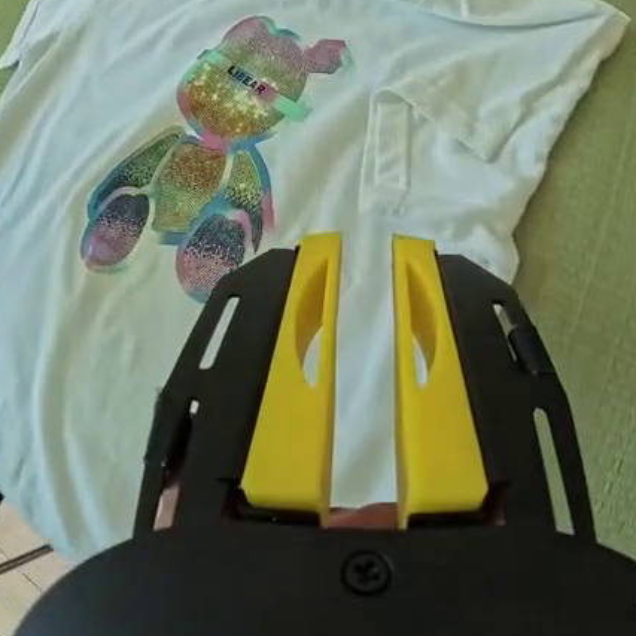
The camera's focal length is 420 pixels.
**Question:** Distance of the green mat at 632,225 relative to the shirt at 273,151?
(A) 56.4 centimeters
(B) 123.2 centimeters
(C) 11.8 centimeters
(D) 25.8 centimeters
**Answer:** (D) 25.8 centimeters

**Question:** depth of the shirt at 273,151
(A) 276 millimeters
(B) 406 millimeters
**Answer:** (A) 276 millimeters

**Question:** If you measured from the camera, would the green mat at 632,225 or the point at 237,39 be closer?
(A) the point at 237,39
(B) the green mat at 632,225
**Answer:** (B) the green mat at 632,225

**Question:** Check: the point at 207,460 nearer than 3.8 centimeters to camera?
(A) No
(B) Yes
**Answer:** (A) No

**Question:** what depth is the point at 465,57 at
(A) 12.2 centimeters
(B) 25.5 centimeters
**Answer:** (B) 25.5 centimeters

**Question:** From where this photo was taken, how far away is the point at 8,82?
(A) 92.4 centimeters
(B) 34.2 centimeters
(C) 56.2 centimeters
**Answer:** (B) 34.2 centimeters

